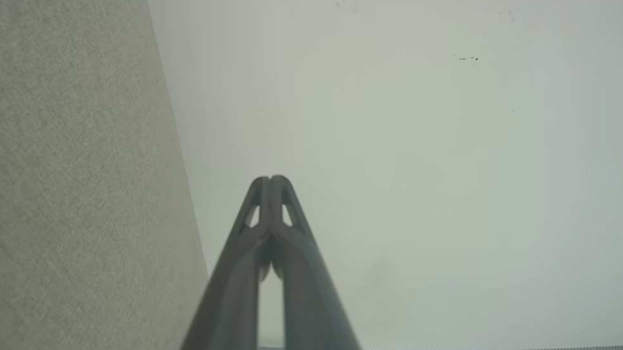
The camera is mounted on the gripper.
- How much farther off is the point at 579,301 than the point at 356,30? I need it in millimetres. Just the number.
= 387
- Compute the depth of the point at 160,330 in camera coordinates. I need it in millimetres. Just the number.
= 301
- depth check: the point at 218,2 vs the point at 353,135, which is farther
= point at 353,135
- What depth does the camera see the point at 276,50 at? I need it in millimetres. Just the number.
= 551
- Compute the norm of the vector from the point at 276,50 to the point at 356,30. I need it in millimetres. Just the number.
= 145
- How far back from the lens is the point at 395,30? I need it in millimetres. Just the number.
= 544
